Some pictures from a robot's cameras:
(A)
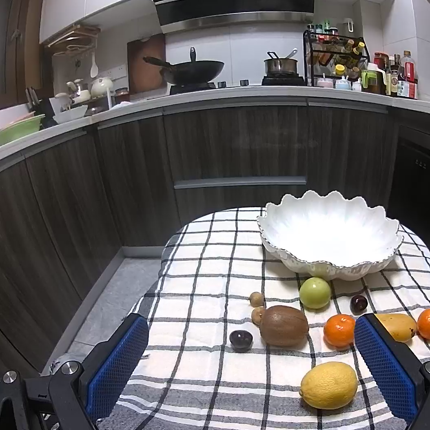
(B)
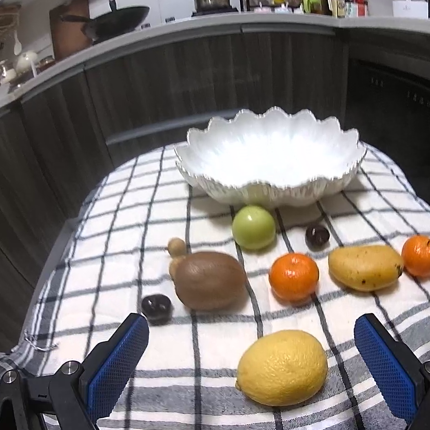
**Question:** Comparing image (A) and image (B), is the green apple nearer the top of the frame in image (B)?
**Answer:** Yes

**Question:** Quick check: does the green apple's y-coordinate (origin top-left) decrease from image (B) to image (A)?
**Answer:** No

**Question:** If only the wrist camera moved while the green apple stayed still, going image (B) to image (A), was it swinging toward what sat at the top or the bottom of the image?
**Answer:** The top

